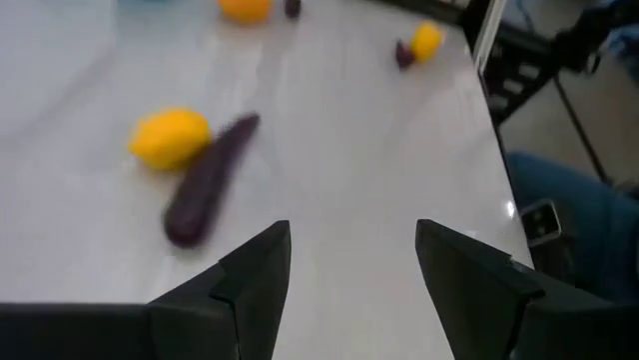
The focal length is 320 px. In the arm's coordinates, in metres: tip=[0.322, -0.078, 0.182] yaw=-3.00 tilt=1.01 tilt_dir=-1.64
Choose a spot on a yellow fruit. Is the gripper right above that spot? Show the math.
Yellow fruit: pixel (171, 138)
Going straight down, the gripper lands at: (262, 338)
Offset right in the picture ≈ -0.100 m
Offset up in the picture ≈ 0.140 m
Picture right, in the arm's axes = (cos(yaw), sin(yaw)) = (cos(-3.00), sin(-3.00)) = (-0.990, -0.141)
Picture up, in the arm's axes = (-sin(yaw), cos(yaw)) = (0.141, -0.990)
Move = offset right × picture right + offset up × picture up = -0.100 × (-0.990, -0.141) + 0.140 × (0.141, -0.990) = (0.119, -0.124) m
Goal = tip + move = (0.322, -0.078) + (0.119, -0.124) = (0.441, -0.202) m
Length of the move = √(0.119² + (-0.124)²) = 0.172 m
Lined up (within 0.02 m)? 0.172 ≥ 0.02, so no
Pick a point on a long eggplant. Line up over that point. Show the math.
Long eggplant: pixel (205, 180)
Going straight down, the gripper lands at: (262, 338)
Offset right in the picture ≈ -0.067 m
Offset up in the picture ≈ 0.106 m
Picture right, in the arm's axes = (cos(yaw), sin(yaw)) = (cos(-3.00), sin(-3.00)) = (-0.990, -0.141)
Picture up, in the arm's axes = (-sin(yaw), cos(yaw)) = (0.141, -0.990)
Move = offset right × picture right + offset up × picture up = -0.067 × (-0.990, -0.141) + 0.106 × (0.141, -0.990) = (0.081, -0.095) m
Goal = tip + move = (0.322, -0.078) + (0.081, -0.095) = (0.403, -0.173) m
Length of the move = √(0.081² + (-0.095)²) = 0.125 m
Lined up before moving (within 0.02 m)? 0.125 ≥ 0.02, so no
